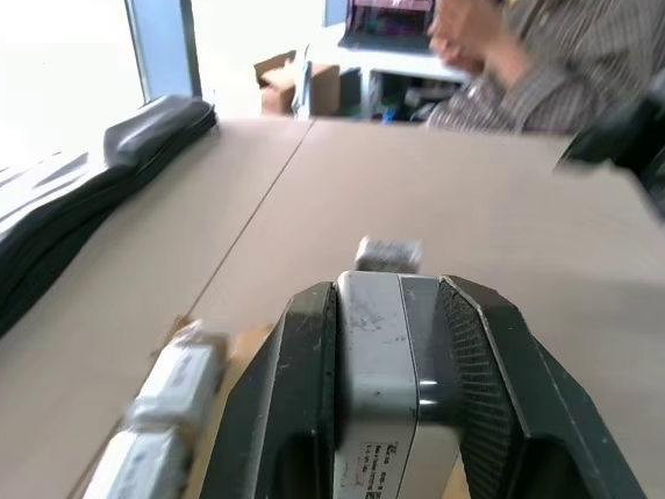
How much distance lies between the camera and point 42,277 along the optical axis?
1.043ft

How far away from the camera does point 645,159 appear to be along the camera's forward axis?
24.8cm

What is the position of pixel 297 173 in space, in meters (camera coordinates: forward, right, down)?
(0.494, -0.038, -0.081)

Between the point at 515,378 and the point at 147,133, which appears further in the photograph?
the point at 147,133

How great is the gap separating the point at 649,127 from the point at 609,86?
61.7 cm

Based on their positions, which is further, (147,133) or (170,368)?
(147,133)

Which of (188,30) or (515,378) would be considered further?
(188,30)

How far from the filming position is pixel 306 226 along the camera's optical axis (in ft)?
1.323

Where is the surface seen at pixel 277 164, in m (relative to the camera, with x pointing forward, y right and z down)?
(0.514, -0.061, -0.095)

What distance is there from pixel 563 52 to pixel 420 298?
2.982ft

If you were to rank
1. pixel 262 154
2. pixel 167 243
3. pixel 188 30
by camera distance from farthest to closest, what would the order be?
pixel 188 30, pixel 262 154, pixel 167 243

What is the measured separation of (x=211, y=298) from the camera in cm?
31.7

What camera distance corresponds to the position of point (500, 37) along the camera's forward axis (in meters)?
0.818

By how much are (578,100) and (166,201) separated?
69.3 cm

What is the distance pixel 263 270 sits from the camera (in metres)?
0.346

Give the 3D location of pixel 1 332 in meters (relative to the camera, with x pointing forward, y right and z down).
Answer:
(0.278, -0.202, 0.051)

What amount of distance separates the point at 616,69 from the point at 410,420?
34.38 inches

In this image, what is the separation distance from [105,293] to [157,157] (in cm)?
18.8

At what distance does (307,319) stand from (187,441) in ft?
0.422

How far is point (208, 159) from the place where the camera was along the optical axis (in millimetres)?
520

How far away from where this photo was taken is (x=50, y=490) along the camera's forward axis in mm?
199

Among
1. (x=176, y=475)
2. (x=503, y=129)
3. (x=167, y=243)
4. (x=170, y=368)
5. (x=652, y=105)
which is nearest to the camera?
(x=176, y=475)

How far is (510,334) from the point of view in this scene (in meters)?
0.070
